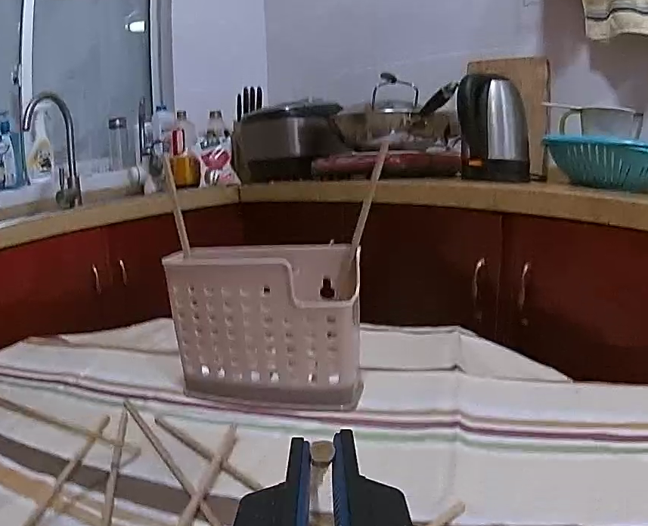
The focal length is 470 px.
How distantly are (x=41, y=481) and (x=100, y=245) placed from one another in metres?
0.716

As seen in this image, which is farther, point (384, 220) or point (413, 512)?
point (384, 220)

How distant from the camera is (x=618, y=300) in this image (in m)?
0.585

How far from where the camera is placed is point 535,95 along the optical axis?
110.0 centimetres

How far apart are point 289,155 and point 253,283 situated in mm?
915

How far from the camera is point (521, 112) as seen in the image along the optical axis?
85.3cm

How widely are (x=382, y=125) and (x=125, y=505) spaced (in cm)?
99.2

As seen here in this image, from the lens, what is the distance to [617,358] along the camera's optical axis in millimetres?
593

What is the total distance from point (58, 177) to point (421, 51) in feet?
4.084

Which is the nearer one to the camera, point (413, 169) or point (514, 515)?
point (514, 515)

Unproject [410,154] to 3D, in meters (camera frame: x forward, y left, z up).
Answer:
(1.045, -0.197, 0.254)

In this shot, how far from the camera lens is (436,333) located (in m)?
0.635

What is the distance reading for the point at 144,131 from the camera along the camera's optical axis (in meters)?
1.481

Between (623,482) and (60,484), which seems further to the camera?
(60,484)

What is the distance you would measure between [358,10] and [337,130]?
66.3 cm

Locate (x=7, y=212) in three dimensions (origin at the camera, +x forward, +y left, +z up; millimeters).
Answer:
(1219, 990, 199)

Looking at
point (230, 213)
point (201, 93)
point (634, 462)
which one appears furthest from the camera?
point (201, 93)

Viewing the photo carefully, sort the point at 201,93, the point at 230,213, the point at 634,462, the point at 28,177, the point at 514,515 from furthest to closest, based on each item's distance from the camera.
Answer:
1. the point at 201,93
2. the point at 28,177
3. the point at 230,213
4. the point at 634,462
5. the point at 514,515

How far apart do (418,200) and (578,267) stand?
300 millimetres

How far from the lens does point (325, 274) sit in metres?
0.451

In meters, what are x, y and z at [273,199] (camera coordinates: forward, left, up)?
(1.102, 0.120, 0.152)

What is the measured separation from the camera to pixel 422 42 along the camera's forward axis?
135.7cm

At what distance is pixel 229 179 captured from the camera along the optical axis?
4.637ft
